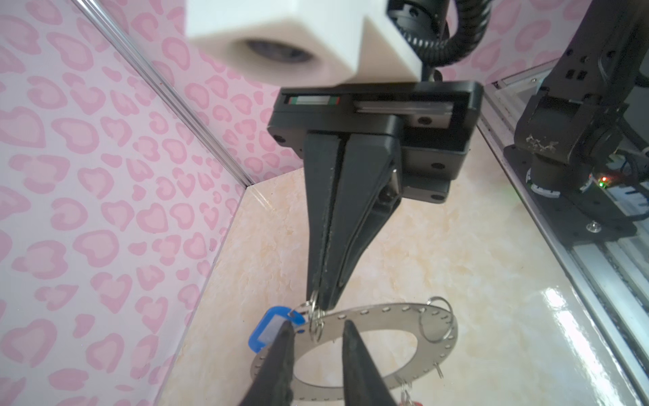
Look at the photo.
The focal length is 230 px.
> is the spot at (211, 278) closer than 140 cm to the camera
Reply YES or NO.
YES.
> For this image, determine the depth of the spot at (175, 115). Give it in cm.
68.1 cm.
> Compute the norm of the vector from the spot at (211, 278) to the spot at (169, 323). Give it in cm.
12.8 cm.
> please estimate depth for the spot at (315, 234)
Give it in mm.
111 mm.
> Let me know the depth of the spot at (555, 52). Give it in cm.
50.5 cm.
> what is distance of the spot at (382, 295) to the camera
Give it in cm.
38.0 cm.
